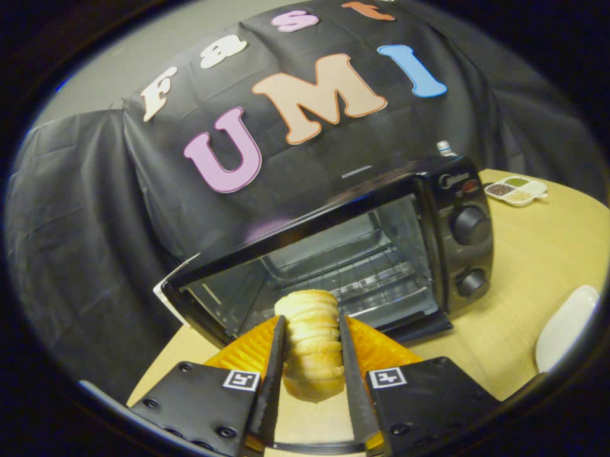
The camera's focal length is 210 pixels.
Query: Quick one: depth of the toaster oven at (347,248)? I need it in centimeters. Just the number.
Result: 40.7
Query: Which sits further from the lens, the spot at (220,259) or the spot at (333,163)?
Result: spot at (333,163)
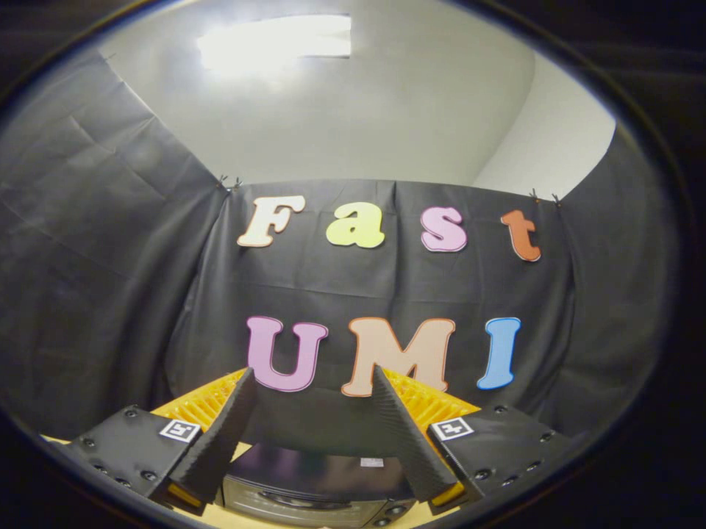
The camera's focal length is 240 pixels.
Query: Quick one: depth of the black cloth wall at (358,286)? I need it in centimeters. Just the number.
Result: 81.6
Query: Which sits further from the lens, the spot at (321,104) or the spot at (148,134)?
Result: spot at (321,104)
